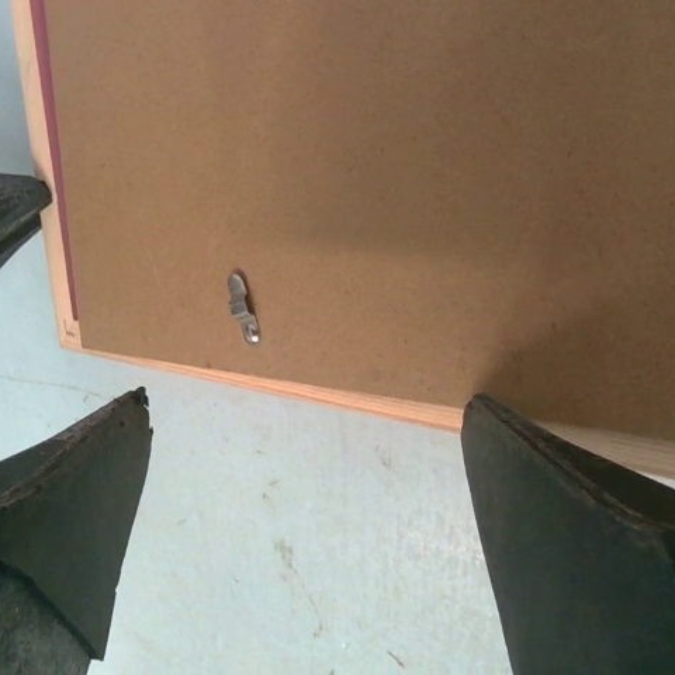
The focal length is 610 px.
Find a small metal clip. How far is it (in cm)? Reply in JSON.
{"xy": [242, 312], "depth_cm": 19.7}
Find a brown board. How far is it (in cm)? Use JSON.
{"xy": [549, 203], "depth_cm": 13.2}
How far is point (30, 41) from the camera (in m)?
0.243
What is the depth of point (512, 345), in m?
0.144
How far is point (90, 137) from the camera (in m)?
0.232
